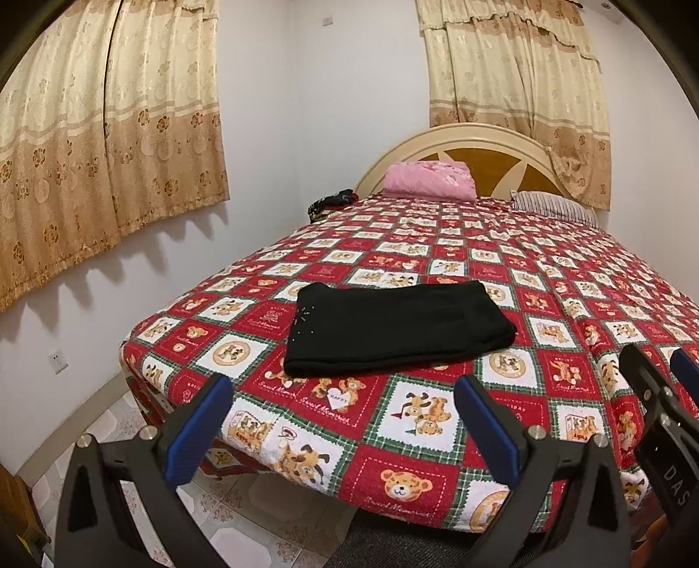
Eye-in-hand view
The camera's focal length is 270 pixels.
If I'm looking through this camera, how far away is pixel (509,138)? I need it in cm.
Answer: Close to 129.3 centimetres.
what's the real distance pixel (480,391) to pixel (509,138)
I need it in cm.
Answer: roughly 195.7 centimetres
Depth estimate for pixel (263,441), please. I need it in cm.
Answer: Roughly 22.3 centimetres from the viewpoint.
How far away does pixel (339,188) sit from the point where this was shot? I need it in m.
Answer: Close to 1.996 metres.
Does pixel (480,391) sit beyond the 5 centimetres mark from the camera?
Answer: yes
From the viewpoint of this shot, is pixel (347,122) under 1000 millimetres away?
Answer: no
